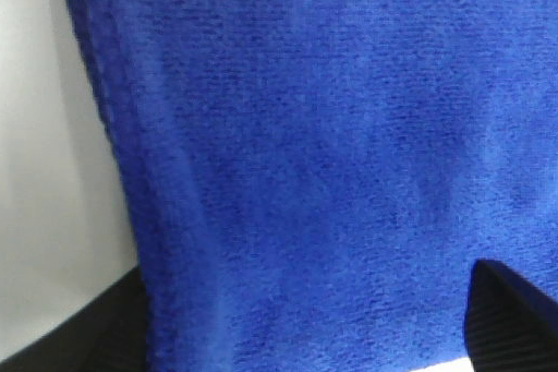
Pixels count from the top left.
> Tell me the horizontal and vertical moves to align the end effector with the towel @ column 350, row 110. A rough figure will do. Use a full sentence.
To aim the arm at the towel @ column 350, row 110, jog it 8 millimetres to the right and 38 millimetres up.
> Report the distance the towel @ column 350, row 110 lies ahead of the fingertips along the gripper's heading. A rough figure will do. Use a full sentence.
Depth-wise, along the approach, the towel @ column 350, row 110 lies in front of the fingers by 22 millimetres.
